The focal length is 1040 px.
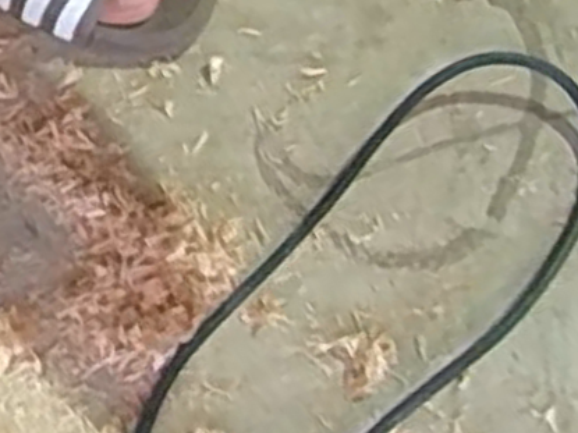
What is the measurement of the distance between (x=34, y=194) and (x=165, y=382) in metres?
0.121

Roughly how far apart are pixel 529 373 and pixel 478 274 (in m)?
0.052

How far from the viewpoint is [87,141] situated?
541 mm

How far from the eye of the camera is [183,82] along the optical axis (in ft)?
1.838

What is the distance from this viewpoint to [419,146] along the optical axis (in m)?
0.549

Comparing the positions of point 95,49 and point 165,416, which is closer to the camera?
point 165,416

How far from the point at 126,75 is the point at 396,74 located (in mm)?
146

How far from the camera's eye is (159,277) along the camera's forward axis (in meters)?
0.508

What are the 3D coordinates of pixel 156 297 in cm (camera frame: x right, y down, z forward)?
(-6.4, 3.9, 50.5)

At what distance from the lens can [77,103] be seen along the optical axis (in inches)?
21.65

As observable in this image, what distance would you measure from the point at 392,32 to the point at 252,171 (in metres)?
0.113

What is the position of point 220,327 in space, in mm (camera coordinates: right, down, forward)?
(-33, 53, 503)

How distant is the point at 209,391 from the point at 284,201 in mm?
104

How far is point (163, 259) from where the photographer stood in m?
0.511

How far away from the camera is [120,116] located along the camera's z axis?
55.1cm

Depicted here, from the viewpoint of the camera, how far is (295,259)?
51.9cm

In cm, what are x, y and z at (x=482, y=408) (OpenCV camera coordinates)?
(8.8, 8.8, 49.4)

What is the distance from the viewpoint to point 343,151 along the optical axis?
54.5 centimetres

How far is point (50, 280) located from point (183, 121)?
0.110 meters

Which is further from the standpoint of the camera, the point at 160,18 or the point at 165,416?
the point at 160,18
